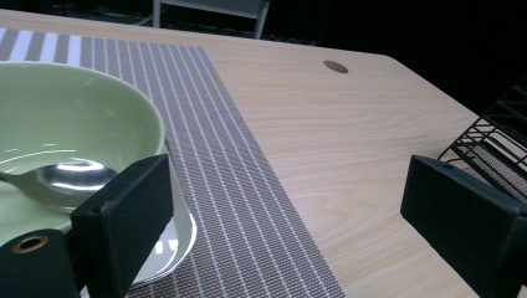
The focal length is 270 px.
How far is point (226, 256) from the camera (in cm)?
17.6
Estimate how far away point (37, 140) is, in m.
0.170
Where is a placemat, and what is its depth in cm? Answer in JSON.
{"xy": [218, 162], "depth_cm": 23.6}
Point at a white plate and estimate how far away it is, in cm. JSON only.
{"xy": [168, 245], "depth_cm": 16.7}
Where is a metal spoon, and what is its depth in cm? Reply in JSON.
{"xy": [68, 178], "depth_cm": 15.8}
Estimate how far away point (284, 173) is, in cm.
24.9
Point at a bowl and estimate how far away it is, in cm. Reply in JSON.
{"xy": [68, 124], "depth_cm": 17.4}
